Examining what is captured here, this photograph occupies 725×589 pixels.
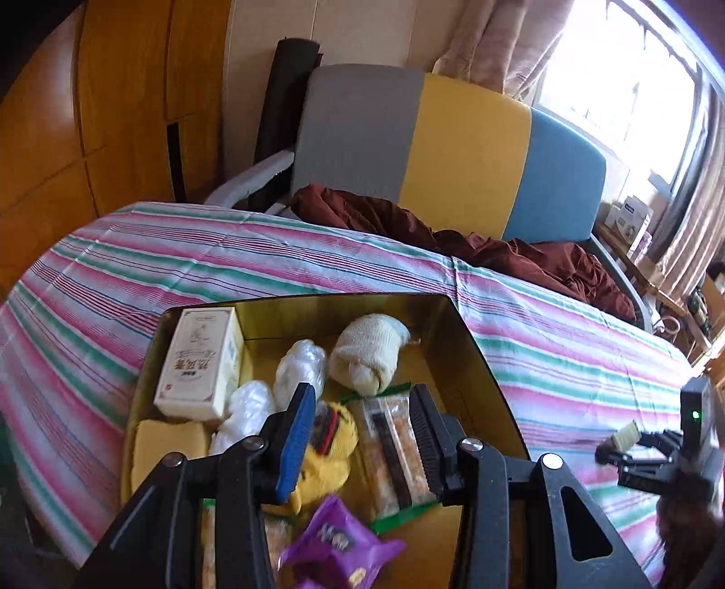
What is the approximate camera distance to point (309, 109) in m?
0.72

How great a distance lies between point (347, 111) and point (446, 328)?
817 mm

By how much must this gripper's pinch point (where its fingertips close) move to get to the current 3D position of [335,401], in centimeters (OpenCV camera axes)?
(-2.0, 3.5, 9.0)

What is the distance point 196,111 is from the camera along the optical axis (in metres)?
0.75

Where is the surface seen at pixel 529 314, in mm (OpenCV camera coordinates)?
(244, -3, 349)

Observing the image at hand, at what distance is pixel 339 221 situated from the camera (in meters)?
0.47

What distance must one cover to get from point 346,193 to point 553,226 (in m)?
0.75

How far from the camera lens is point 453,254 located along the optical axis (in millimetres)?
431

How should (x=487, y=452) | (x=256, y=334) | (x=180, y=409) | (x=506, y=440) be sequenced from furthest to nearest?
(x=256, y=334) → (x=506, y=440) → (x=180, y=409) → (x=487, y=452)

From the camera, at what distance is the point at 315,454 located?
0.15 m

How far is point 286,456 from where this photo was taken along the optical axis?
0.07 m

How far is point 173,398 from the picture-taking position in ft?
0.51

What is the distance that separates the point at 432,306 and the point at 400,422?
12.0cm

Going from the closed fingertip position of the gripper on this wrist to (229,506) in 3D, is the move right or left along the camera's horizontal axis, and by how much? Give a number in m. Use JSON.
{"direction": "left", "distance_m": 0.031}

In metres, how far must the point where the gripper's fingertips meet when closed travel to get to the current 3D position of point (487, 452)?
0.07

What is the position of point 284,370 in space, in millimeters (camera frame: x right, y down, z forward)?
(-60, 43, 211)

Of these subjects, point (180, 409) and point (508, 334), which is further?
point (508, 334)

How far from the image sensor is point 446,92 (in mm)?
634

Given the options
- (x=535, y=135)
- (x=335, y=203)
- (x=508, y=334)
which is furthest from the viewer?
(x=535, y=135)

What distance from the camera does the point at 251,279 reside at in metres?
0.32

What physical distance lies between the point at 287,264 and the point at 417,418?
0.30 meters

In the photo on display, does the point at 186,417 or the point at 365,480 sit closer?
the point at 186,417

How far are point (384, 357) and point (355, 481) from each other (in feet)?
0.32

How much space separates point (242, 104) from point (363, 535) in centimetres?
144.0

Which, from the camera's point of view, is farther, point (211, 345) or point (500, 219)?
point (500, 219)

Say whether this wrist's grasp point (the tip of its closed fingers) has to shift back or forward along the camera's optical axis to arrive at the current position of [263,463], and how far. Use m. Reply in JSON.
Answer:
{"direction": "back", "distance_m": 0.060}

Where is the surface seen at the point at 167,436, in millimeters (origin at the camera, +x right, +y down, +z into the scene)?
(-132, 83, 144)
